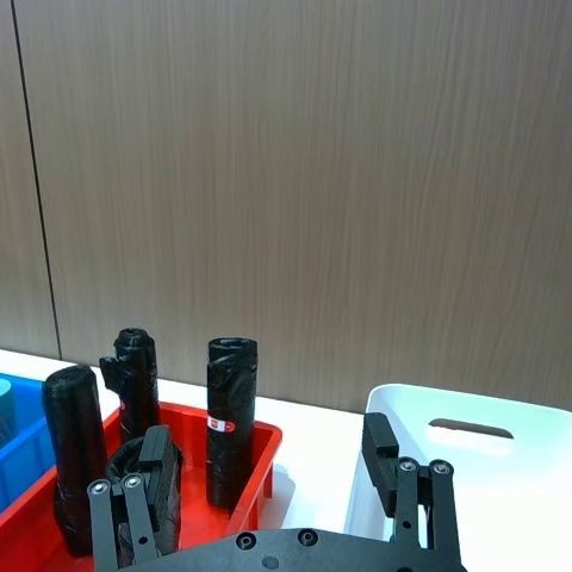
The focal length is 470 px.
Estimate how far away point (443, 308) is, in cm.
54.8
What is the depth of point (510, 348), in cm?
53.9
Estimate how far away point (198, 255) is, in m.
0.624
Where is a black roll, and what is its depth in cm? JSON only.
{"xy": [232, 358], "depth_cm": 41.8}
